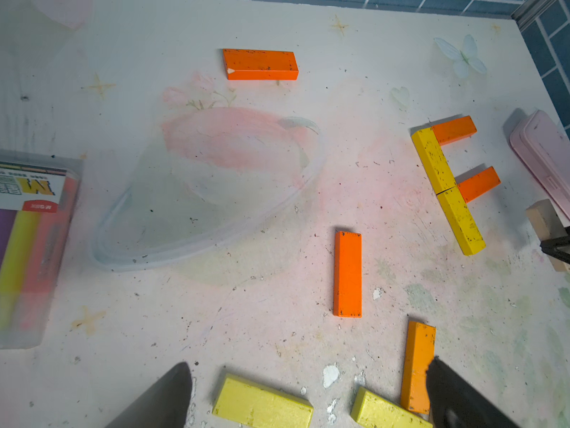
I need to center on the orange wooden plank at (483, 182). Shift left or right? Right
can u tell if the orange block at (348, 241) is left or right of gripper Right
Give me the side offset to the yellow block at (471, 243), measured from the fingertips. 8.7 inches right
